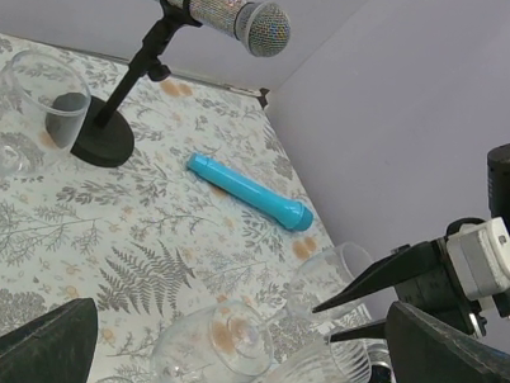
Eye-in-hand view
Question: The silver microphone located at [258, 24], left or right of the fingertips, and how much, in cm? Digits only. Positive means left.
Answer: -1

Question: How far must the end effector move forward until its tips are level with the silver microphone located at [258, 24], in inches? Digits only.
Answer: 15

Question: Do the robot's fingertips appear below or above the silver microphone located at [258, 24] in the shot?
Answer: below

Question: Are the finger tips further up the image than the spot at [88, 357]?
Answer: yes

